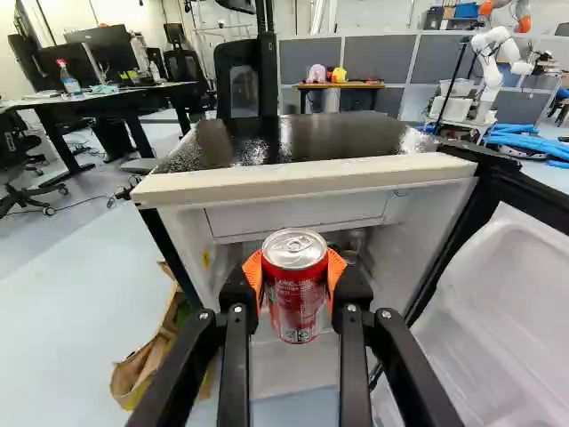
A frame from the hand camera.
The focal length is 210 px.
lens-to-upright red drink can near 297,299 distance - 17.5 centimeters.
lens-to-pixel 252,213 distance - 35.8 centimeters.
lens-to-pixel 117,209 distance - 171.5 centimeters.
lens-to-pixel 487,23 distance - 252.9 centimeters.
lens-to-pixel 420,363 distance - 9.6 centimeters.
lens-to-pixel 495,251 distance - 25.9 centimeters.
